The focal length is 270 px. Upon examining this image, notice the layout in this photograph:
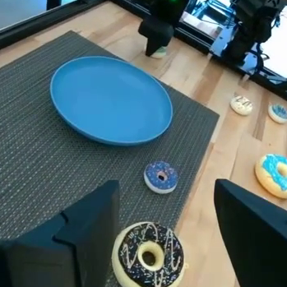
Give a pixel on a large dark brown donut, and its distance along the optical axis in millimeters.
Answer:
(148, 257), 294 millimeters

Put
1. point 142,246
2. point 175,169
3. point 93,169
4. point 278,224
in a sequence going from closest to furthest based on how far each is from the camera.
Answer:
point 278,224 → point 142,246 → point 93,169 → point 175,169

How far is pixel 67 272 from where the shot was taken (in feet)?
0.176

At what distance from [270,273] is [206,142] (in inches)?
16.47

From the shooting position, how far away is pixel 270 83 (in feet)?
2.206

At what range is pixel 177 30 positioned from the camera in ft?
2.253

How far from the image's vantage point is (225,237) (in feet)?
0.307

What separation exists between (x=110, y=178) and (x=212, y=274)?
178 mm

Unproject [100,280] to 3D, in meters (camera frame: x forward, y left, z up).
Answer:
(0.078, 0.013, -0.040)

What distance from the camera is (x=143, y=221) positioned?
1.119 ft

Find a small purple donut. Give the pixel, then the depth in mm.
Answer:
[161,177], 386 mm

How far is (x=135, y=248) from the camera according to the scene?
0.941ft

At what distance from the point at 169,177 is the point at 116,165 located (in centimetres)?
7.7

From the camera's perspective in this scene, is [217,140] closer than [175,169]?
No

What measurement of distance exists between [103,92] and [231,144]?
0.253m

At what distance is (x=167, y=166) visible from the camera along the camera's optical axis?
1.284ft

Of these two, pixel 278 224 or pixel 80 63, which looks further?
pixel 80 63

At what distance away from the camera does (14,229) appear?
286 mm

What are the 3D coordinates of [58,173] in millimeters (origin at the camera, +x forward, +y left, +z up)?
(343, 109, -39)
